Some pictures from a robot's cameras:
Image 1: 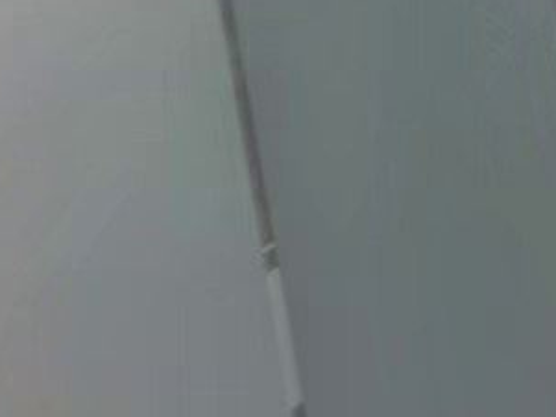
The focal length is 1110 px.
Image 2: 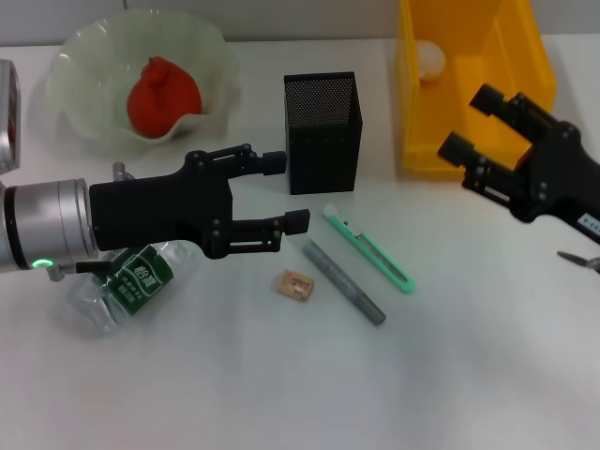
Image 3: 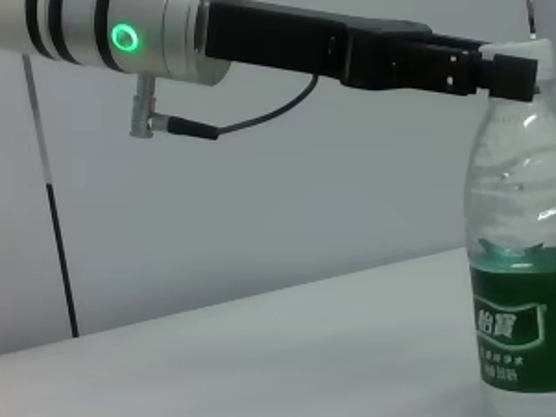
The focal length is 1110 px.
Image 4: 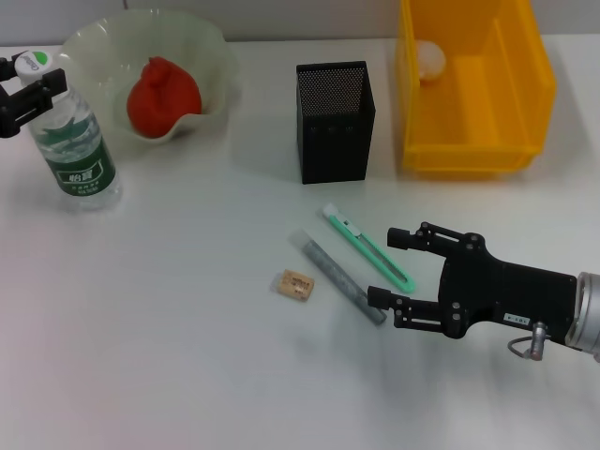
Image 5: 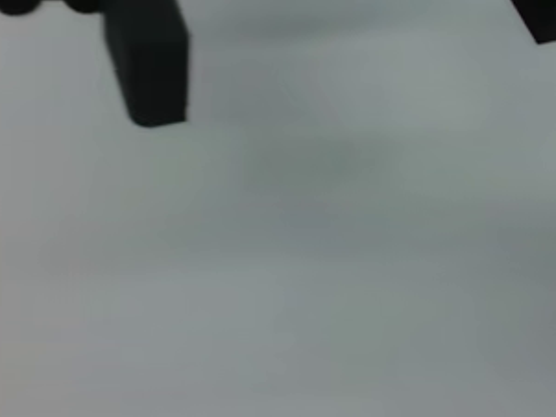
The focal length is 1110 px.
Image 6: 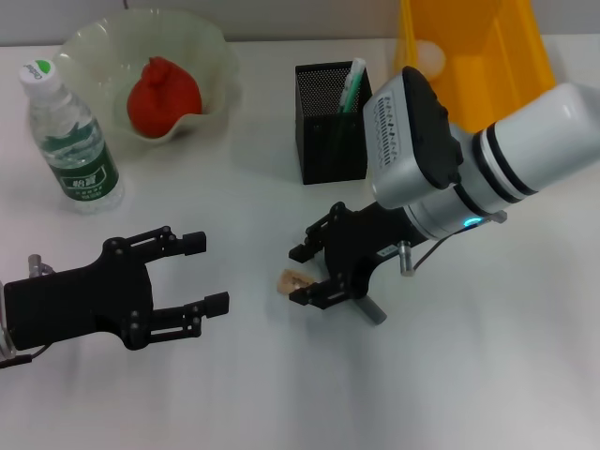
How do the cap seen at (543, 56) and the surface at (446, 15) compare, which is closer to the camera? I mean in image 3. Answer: The cap seen at (543, 56).
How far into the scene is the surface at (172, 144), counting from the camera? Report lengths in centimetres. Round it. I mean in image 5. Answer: 31 cm.
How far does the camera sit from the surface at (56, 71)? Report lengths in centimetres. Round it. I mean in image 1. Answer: 97 cm.
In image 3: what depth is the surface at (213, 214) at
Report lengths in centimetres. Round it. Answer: 88 cm.
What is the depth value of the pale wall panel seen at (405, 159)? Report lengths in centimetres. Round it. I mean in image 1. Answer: 83 cm.
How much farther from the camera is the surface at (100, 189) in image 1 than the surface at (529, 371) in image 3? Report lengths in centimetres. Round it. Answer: 49 cm.
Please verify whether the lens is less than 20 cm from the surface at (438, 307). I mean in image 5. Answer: No.
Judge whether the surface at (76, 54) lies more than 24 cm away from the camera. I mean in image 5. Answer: Yes.
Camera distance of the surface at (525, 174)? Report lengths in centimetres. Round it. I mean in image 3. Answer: 47 cm.
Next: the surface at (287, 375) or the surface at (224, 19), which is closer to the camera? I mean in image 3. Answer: The surface at (224, 19).
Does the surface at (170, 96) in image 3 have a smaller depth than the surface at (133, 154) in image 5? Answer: No.
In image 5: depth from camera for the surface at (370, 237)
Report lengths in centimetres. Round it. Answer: 28 cm.
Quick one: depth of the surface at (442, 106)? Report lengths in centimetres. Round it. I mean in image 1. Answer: 78 cm.
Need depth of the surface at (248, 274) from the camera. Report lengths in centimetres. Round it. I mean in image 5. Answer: 28 cm.
